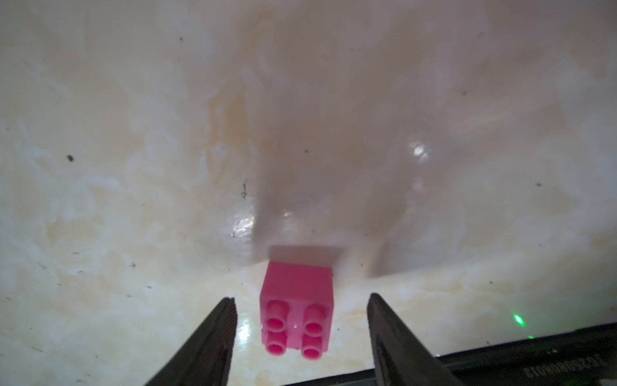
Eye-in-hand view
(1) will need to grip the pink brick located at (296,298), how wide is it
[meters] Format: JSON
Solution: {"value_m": 0.033}
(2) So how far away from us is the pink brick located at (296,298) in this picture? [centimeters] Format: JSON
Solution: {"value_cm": 9.7}
